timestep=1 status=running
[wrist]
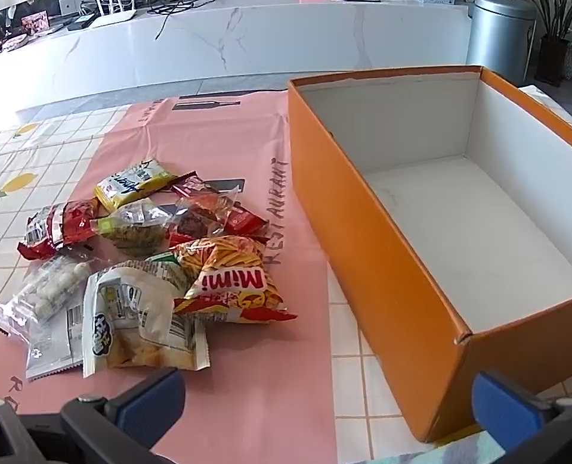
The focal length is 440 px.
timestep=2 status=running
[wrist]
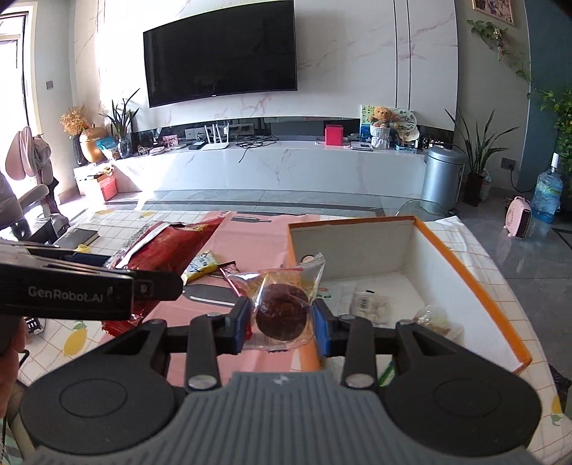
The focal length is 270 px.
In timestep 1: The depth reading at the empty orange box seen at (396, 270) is 9.0 in.
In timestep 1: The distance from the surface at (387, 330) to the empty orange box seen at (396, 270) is 2.1 in.
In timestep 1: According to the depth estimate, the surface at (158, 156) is 20.7 in from the camera.
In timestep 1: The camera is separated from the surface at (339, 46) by 66.0 in.
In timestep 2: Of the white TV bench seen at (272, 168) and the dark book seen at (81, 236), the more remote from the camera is the white TV bench.
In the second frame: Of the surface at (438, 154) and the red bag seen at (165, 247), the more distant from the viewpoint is the surface at (438, 154).
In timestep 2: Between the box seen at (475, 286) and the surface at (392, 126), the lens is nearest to the box seen at (475, 286).
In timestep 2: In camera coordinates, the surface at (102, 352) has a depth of 2.4 in.
